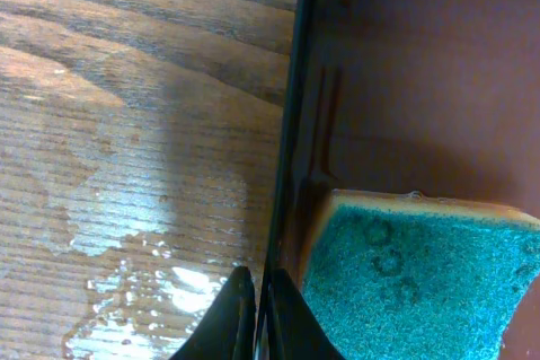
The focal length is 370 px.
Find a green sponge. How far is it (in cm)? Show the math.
Location: (421, 274)
Endpoints: (304, 275), (523, 293)
Size in pixels = √((523 - 304)² + (293 - 275)²) = 220 px
True size ≈ 5.8 cm
Distance from the camera = focal length × true size / size in pixels = 370 × 5.8 / 220 = 9.8 cm
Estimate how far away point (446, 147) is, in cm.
12.5
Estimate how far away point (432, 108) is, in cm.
12.2
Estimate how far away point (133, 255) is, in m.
0.134
